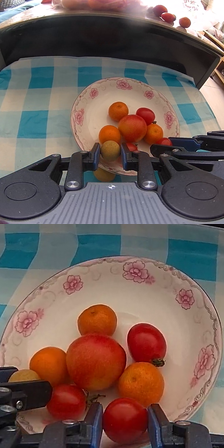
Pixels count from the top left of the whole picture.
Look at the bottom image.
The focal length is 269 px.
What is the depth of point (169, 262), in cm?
28.3
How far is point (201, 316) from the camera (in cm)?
21.1
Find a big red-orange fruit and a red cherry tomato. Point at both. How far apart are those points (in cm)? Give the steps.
Big red-orange fruit: pixel (95, 360), depth ≈ 18.8 cm
Red cherry tomato: pixel (125, 419), depth ≈ 13.4 cm
Offset across the image ≈ 3.4 cm
Depth offset = 18.8 - 13.4 = 5.4 cm
Distance = sqrt(offset across the image^2 + depth offset^2) = sqrt(3.4^2 + 5.4^2) = 6.4 cm
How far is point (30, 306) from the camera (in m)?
0.24
